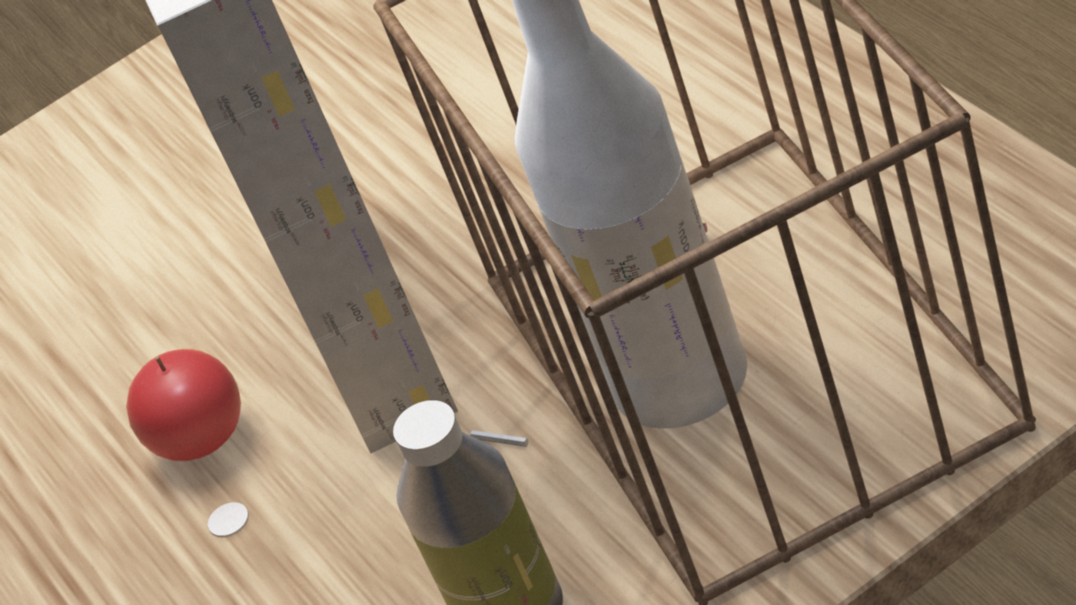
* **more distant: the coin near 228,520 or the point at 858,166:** the coin near 228,520
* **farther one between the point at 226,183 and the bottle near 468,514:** the point at 226,183
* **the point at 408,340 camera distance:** 1.32 meters
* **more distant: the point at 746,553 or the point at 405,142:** the point at 405,142
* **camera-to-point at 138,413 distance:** 1.37 meters
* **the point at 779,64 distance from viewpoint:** 1.36 meters
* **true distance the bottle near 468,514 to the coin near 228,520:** 0.23 meters
